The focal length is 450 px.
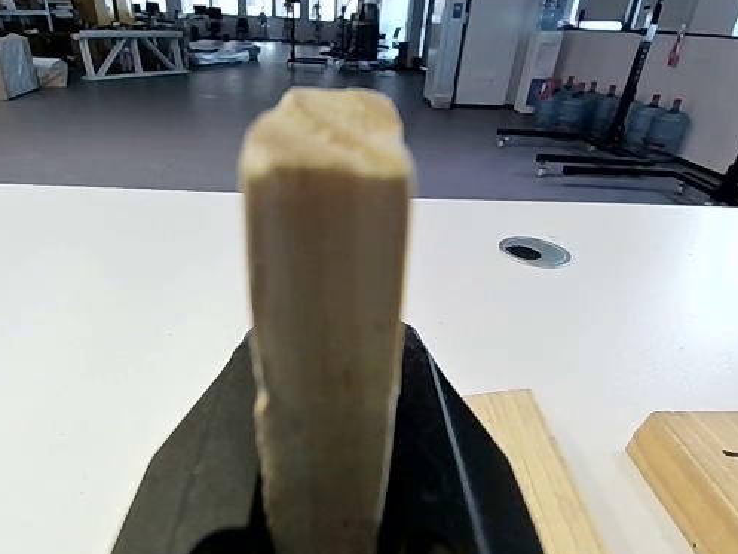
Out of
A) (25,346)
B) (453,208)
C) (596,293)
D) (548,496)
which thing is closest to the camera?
(548,496)

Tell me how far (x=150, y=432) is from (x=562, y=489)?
174mm

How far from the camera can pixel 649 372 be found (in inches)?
10.72

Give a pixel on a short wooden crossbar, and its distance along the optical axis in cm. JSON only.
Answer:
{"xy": [324, 327], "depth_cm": 4.6}

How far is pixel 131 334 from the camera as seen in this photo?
25.8cm

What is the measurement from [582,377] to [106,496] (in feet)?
0.799

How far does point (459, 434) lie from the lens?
0.207 feet

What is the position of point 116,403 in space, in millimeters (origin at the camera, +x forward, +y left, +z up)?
(213, 124, -62)

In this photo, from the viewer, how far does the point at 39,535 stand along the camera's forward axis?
0.156 metres

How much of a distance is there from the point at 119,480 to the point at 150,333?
10.1 centimetres

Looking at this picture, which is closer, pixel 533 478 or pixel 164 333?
pixel 533 478

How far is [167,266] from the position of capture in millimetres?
330

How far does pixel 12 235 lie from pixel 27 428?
233 mm

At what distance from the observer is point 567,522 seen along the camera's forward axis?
0.519ft

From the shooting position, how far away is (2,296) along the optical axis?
0.281 m

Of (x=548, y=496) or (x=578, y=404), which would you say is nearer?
(x=548, y=496)

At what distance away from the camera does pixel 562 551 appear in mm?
150

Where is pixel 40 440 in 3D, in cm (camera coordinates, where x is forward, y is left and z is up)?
(19.1, 14.6, -7.3)
